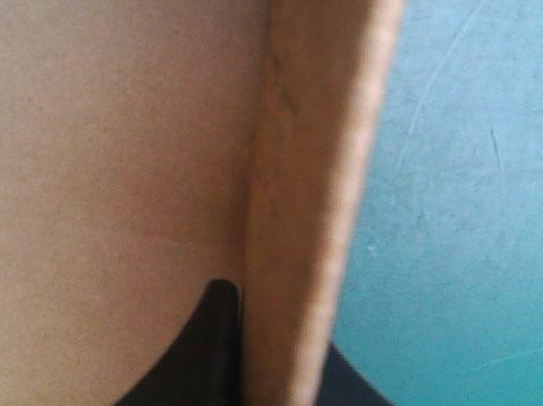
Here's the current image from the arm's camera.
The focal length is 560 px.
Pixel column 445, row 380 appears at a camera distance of 19 cm.
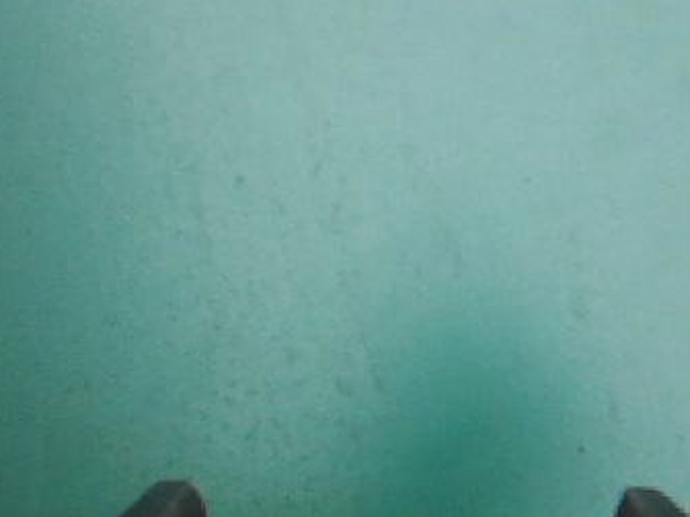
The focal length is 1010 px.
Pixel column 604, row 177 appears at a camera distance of 29 cm.
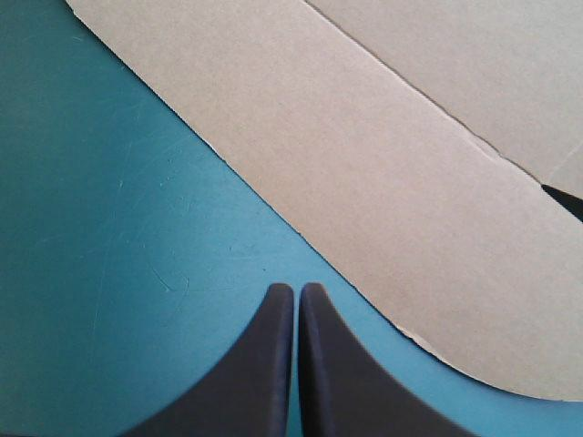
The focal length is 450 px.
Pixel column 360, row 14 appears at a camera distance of 29 cm.
